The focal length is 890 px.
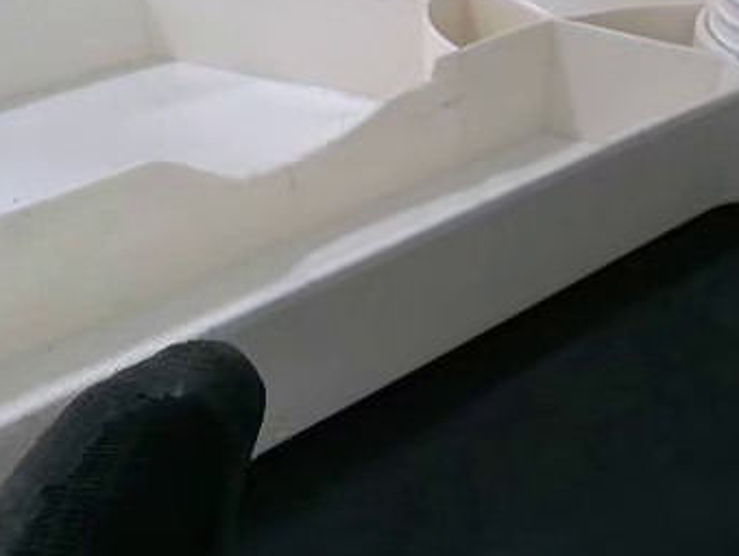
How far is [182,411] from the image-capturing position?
0.273ft

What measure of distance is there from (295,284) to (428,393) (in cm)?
4.5

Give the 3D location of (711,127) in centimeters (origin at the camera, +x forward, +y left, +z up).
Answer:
(19.4, -7.8, 3.4)

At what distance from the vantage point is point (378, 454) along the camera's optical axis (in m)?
0.174

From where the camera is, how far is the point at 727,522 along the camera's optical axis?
6.15 inches

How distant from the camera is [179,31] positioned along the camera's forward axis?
29.2 centimetres

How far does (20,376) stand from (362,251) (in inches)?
3.05

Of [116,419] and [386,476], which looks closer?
[116,419]

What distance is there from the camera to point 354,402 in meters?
0.180

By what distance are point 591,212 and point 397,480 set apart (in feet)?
0.230

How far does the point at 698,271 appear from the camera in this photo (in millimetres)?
207

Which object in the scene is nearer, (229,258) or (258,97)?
(229,258)

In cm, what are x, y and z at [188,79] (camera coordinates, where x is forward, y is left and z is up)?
(29.1, 5.7, 6.4)

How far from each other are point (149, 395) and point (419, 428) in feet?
0.334

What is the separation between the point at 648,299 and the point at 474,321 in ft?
0.149

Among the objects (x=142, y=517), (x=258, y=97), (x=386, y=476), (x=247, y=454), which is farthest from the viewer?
(x=258, y=97)

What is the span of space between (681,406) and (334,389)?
0.071 m

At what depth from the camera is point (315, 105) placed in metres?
0.270

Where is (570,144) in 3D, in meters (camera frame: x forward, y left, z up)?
(0.234, -0.054, 0.036)

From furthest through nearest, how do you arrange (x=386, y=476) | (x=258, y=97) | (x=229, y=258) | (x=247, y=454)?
(x=258, y=97) → (x=229, y=258) → (x=386, y=476) → (x=247, y=454)

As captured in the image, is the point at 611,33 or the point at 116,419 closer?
the point at 116,419

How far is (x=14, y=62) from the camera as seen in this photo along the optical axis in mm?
287

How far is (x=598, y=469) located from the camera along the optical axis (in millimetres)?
168
